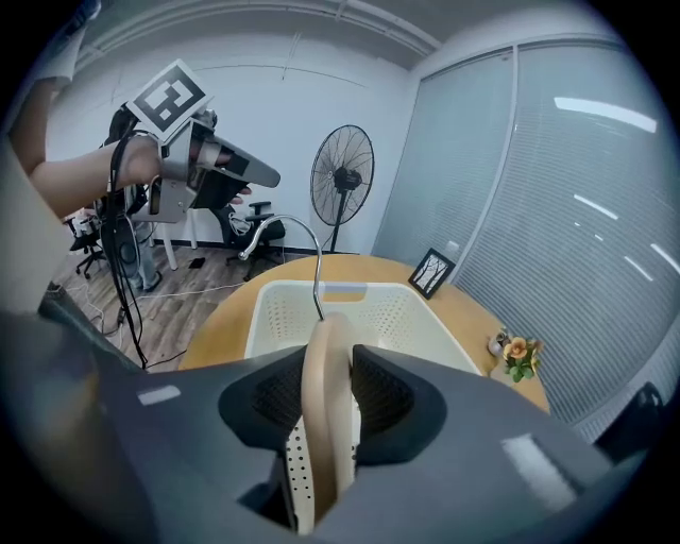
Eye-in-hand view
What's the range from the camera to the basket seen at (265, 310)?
19.6 cm.
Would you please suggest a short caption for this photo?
Gripper holding a hanger over a basket
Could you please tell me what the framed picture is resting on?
The framed picture is standing on the wooden table.
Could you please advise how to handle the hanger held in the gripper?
Keep a steady grip on its body and move it slowly so the curved metal hook doesn't catch on anything.
